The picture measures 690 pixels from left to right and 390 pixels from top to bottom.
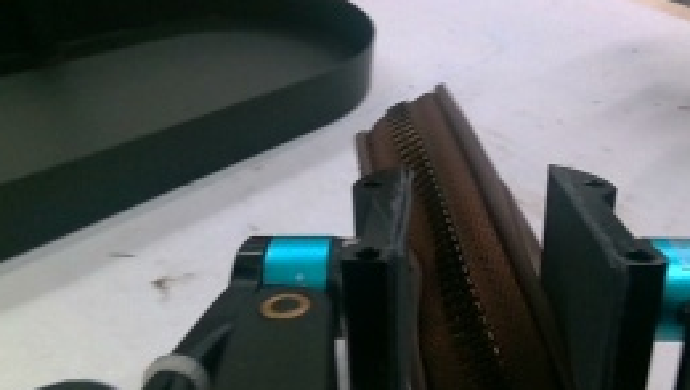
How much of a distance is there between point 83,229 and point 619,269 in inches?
8.17

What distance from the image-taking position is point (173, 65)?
1.126 feet

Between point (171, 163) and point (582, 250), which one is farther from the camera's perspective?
point (171, 163)

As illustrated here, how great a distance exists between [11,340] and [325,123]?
16.2 centimetres

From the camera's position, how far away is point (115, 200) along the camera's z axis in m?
0.235

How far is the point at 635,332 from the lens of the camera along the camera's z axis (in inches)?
2.95

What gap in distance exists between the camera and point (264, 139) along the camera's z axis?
272 mm

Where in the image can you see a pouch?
(463, 226)

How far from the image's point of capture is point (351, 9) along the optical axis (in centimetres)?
35.2

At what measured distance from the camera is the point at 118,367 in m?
0.183

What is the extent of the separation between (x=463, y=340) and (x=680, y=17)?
0.504m

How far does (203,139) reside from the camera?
0.816 feet

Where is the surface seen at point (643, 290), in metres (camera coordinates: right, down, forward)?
(0.040, 0.013, 0.073)

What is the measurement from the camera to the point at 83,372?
0.598ft

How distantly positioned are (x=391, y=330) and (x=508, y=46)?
1.175ft

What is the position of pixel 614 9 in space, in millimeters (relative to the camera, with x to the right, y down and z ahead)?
(238, -165, 484)

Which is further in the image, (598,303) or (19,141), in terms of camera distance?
(19,141)

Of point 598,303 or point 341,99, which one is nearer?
point 598,303
